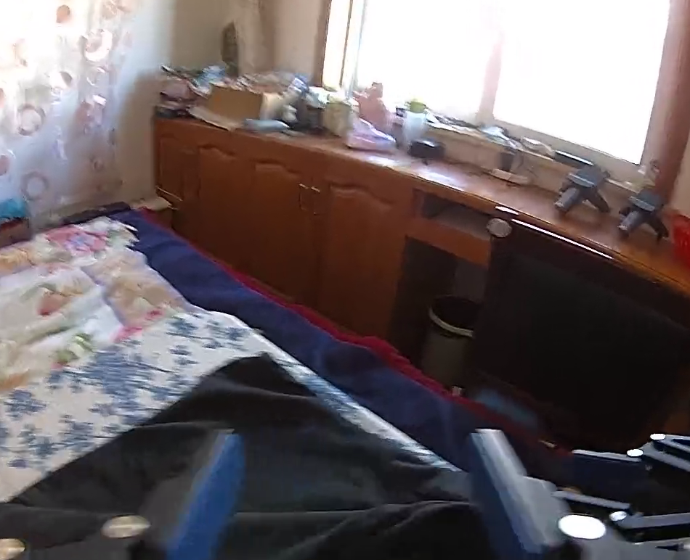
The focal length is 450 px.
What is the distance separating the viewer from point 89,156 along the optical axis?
169.2cm

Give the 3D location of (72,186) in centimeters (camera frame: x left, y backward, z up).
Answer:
(118.8, -167.8, 44.3)

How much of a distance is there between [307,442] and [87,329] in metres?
0.700

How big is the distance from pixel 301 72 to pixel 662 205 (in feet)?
4.783

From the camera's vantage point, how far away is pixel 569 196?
1.089 m

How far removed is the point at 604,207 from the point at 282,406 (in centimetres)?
114.5

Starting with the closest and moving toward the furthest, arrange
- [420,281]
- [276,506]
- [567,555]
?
[567,555] → [276,506] → [420,281]

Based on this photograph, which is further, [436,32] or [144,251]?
[436,32]

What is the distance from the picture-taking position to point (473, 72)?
1.407 metres

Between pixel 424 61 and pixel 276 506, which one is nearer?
pixel 276 506

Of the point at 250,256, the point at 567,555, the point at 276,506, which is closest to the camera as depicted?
the point at 567,555

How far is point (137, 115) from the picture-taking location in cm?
181.5

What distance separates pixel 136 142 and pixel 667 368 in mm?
2121

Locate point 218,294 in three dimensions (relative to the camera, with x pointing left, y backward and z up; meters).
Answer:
(0.281, -0.968, -0.030)

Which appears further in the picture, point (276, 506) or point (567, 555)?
point (276, 506)

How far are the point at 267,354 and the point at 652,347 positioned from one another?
1.980ft

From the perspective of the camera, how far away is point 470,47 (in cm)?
138.4

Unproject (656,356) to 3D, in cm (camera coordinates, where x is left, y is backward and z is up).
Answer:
(-50.9, -59.4, -11.1)

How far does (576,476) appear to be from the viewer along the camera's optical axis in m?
0.203

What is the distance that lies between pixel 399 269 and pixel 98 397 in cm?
107.3

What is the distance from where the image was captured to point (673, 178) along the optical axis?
106.0 centimetres

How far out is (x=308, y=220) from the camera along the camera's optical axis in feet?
4.895

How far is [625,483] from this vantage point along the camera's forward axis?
6.98 inches
